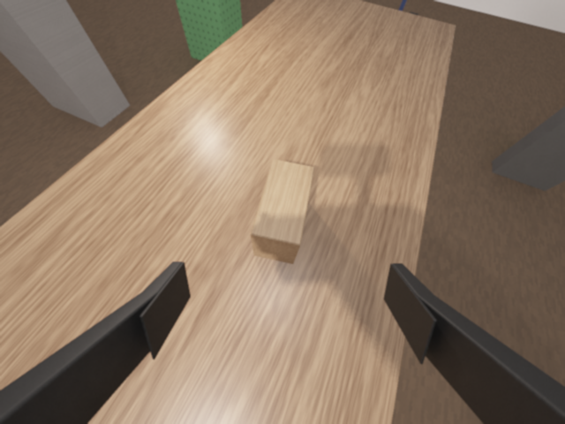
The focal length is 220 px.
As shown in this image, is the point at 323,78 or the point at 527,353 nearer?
the point at 323,78

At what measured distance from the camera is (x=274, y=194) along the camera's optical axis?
0.275 metres

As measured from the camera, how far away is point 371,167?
1.357 feet

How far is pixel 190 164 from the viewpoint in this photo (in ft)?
1.284

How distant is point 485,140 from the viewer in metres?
1.798

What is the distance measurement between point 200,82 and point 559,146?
2029 mm

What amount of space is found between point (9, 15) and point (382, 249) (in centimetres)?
187.7

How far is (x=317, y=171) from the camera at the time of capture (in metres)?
0.401

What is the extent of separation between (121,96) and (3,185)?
0.905 meters

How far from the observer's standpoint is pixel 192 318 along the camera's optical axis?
0.278m

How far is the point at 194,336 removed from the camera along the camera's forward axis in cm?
26.9

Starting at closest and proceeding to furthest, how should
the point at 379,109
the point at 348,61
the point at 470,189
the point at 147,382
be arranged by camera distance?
1. the point at 147,382
2. the point at 379,109
3. the point at 348,61
4. the point at 470,189

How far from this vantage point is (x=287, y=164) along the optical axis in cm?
29.9

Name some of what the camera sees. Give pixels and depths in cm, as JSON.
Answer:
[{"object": "block", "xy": [282, 212], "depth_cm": 26.4}]

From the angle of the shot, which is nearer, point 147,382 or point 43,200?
point 147,382

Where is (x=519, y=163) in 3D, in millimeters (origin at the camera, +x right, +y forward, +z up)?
(1608, 1504, 326)

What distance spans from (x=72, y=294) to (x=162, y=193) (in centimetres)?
17.2

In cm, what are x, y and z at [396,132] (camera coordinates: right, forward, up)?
(23.8, 46.2, 16.5)
